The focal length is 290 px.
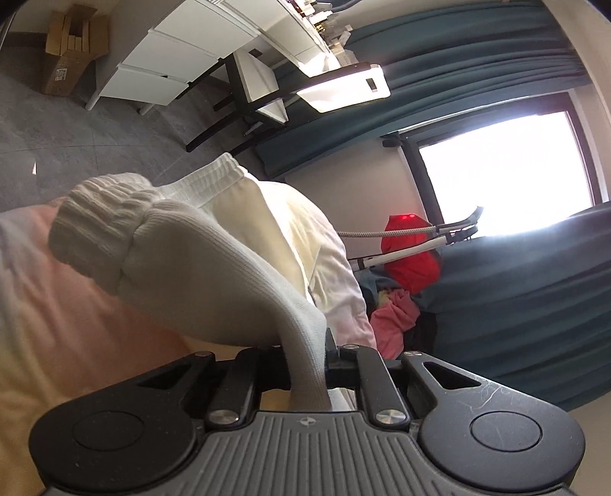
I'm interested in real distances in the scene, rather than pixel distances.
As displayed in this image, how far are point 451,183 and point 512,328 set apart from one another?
1025 millimetres

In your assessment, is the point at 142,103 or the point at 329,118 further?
the point at 329,118

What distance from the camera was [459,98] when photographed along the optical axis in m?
1.273

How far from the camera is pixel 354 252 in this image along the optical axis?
4.922 ft

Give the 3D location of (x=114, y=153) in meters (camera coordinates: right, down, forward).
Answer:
(-0.778, -0.451, 0.899)

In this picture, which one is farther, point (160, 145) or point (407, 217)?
point (407, 217)

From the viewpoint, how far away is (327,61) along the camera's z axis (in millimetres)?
1090

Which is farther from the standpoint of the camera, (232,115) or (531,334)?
(531,334)

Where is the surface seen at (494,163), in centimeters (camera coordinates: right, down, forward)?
(119.8, -64.2, 144.4)

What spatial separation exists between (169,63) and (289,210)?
78.5 cm

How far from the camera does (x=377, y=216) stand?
1.718m

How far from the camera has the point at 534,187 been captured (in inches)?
53.12

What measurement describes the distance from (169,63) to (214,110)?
834 mm

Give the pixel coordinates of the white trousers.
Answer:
(214, 275)

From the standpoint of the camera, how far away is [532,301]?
1.378 m

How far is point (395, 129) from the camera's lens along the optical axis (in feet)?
4.797

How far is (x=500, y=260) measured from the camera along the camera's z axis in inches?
55.57

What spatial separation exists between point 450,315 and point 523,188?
0.971m
